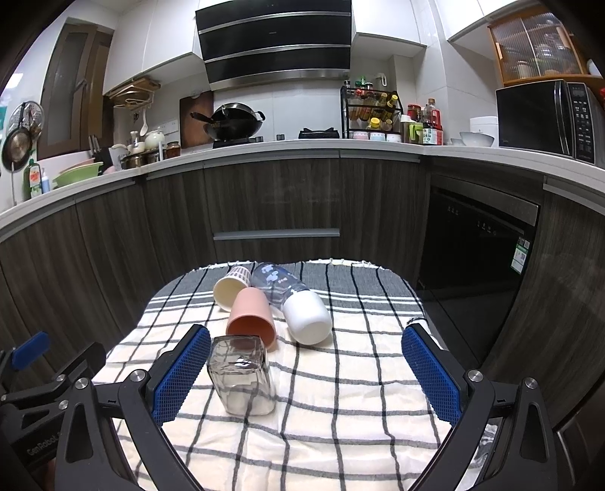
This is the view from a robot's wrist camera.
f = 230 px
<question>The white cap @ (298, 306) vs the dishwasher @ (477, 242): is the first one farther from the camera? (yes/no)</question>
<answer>No.</answer>
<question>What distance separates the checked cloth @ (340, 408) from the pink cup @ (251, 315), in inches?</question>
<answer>Straight line: 6.8 in.</answer>
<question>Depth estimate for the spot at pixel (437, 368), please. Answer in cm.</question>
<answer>Somewhere near 7.1 cm.</answer>
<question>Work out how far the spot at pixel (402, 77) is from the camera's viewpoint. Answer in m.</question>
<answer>Maybe 1.021 m.</answer>
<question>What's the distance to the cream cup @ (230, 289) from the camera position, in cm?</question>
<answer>42.1 cm.</answer>
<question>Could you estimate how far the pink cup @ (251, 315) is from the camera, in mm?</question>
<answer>Approximately 310 mm.</answer>
